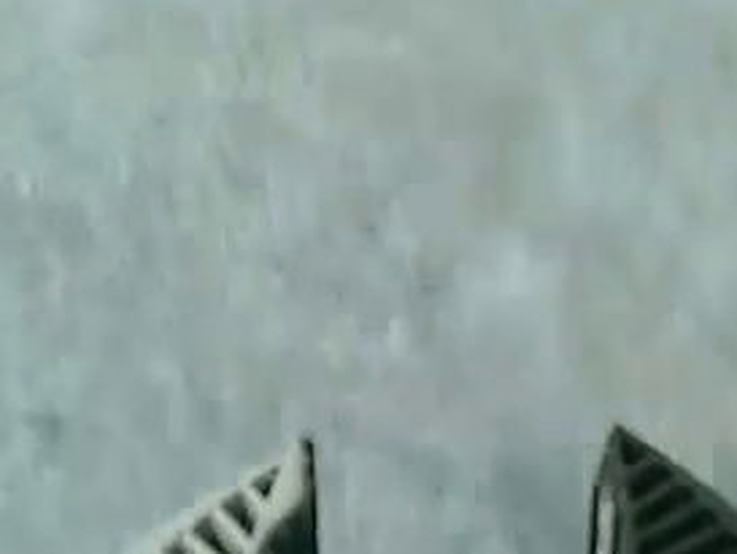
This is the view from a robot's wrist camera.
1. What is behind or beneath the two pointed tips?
A blurry greyish surface.
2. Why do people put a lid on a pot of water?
A lid traps heat so the water boils faster.
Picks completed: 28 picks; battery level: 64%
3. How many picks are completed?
28 picks
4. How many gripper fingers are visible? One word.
Two
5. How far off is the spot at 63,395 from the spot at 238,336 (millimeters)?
26
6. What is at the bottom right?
It's a dark, ridged, pointed gripper finger.
